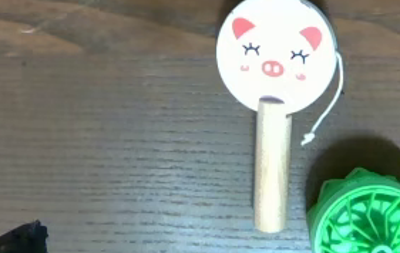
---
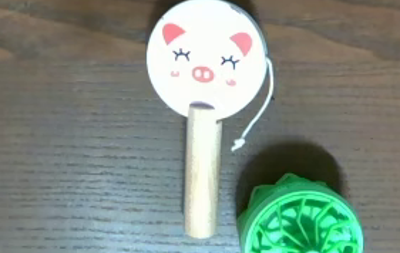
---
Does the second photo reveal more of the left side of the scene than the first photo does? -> no
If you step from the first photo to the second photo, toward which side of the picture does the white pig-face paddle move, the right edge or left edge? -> left edge
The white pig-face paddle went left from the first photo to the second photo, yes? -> yes
